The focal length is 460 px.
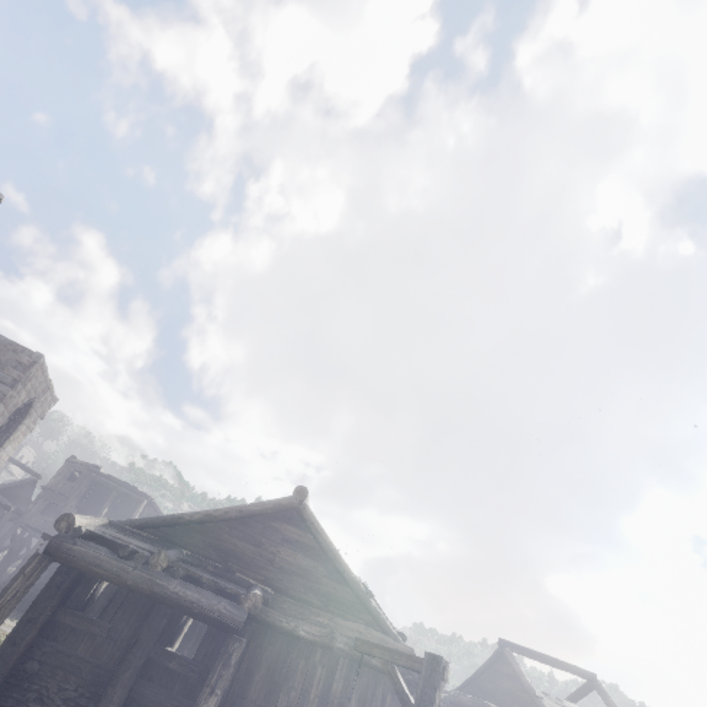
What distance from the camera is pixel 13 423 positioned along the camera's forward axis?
80.3ft

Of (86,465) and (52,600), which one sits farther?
(86,465)

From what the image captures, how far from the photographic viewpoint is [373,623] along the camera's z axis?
39.8 feet

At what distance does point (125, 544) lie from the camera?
10216mm

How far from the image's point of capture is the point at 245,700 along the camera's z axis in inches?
412

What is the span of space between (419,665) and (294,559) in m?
6.66

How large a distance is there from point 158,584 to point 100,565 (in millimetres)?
1278

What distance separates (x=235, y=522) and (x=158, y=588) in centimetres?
329

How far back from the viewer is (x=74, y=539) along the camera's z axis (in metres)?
9.77

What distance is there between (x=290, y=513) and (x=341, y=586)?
244 centimetres

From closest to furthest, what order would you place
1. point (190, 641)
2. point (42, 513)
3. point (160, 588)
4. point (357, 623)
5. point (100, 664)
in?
point (160, 588)
point (100, 664)
point (357, 623)
point (190, 641)
point (42, 513)

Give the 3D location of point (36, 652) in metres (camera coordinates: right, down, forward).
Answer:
(-7.29, 6.92, 10.08)

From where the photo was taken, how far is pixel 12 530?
32.0 metres

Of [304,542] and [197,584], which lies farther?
[304,542]

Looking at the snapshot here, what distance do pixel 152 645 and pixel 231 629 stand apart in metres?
2.63

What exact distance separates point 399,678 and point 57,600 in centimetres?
887

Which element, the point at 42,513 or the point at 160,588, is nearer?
the point at 160,588

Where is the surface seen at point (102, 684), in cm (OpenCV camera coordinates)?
(-574, 759, 996)

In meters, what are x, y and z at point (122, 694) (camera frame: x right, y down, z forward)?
(-5.18, 7.67, 9.76)

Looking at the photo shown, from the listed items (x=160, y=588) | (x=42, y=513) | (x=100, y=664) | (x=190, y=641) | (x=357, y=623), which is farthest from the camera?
(x=42, y=513)

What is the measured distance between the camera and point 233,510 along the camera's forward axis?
1269 cm

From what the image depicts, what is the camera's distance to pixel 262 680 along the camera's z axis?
10.8m

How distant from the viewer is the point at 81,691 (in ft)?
32.3
